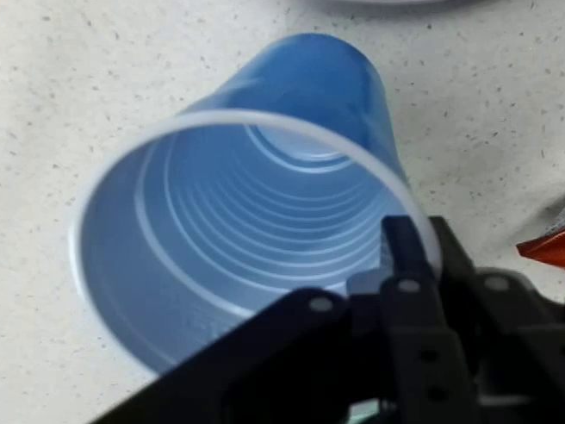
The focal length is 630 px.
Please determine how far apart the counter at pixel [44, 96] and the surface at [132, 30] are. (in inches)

2.3

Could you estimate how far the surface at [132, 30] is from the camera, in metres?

0.286

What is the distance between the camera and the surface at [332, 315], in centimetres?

11.6

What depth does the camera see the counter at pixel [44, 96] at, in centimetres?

30.6

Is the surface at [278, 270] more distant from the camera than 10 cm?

Yes

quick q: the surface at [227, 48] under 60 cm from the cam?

Yes

